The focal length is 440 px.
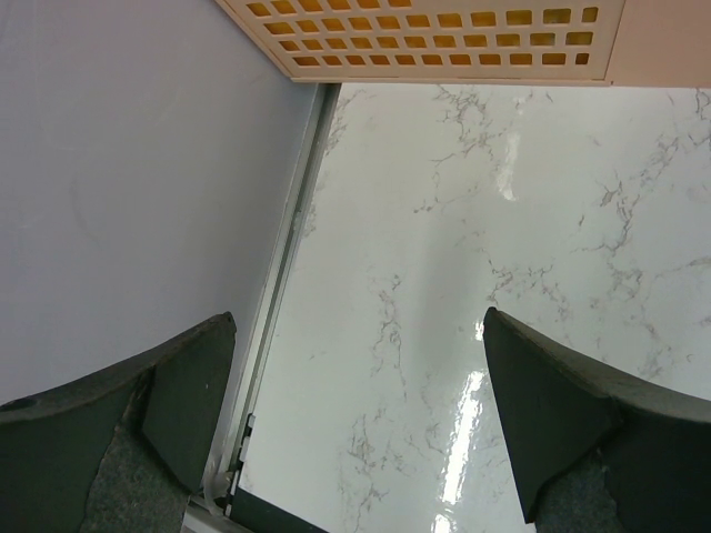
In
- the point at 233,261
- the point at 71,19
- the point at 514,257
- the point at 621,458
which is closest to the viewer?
the point at 621,458

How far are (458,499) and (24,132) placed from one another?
13.03 inches

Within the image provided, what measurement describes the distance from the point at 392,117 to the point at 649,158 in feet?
0.599

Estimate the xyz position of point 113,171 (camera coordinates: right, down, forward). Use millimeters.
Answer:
(-151, -59, 262)

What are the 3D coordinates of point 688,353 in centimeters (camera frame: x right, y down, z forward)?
(19.3, 5.1, 25.4)

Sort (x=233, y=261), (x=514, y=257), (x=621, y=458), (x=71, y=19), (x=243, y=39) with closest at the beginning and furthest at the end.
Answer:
(x=621, y=458)
(x=71, y=19)
(x=514, y=257)
(x=243, y=39)
(x=233, y=261)

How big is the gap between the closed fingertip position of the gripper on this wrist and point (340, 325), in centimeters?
19.2

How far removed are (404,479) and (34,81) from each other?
0.322m

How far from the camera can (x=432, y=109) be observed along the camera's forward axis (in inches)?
13.28

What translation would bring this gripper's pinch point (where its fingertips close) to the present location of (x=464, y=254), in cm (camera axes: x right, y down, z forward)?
(7.5, -2.8, 16.3)

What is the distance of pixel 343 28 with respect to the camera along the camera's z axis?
300 millimetres

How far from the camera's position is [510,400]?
0.122m

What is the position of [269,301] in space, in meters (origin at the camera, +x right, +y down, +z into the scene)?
(-0.087, 0.032, 0.411)

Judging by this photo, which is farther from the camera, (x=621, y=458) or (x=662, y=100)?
(x=662, y=100)

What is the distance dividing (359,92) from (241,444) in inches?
12.43

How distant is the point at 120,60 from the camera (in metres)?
0.252

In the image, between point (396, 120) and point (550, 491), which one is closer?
point (550, 491)

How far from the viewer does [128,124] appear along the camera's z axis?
0.867 feet

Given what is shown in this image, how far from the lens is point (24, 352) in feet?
0.776

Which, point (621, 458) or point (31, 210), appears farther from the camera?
point (31, 210)

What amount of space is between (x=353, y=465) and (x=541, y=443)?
24.6 centimetres

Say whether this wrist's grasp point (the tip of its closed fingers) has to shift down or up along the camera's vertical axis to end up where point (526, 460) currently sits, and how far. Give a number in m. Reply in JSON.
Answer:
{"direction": "down", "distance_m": 0.031}

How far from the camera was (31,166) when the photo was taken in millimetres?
222

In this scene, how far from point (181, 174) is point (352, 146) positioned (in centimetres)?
13.5

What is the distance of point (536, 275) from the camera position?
0.292 metres

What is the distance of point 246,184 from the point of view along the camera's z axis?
1.214 ft

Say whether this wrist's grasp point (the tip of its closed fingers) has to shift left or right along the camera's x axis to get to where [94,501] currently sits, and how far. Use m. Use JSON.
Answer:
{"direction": "left", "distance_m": 0.043}
